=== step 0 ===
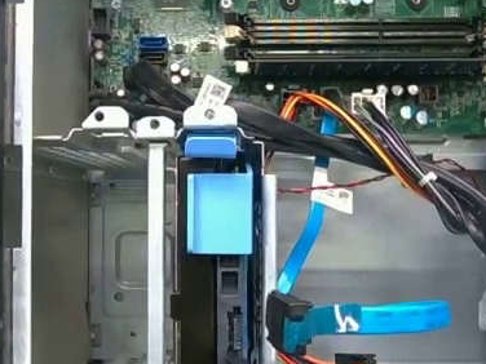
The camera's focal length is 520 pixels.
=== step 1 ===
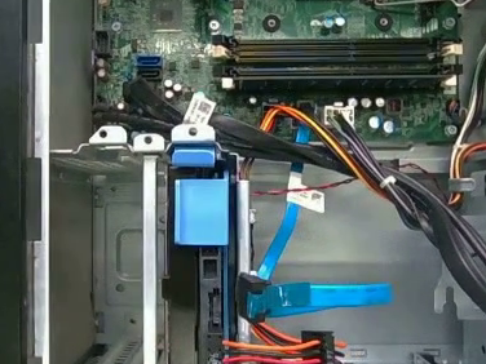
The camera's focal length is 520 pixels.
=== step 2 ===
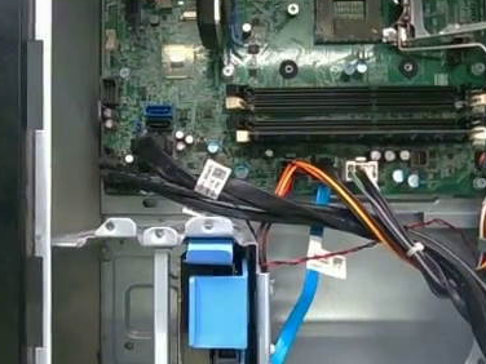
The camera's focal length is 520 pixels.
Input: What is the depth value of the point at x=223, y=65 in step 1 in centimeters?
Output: 33.6 centimetres.
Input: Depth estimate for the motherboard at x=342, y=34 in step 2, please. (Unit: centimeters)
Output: 33.3 centimetres.
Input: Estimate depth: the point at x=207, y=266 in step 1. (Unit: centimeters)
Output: 20.9 centimetres.
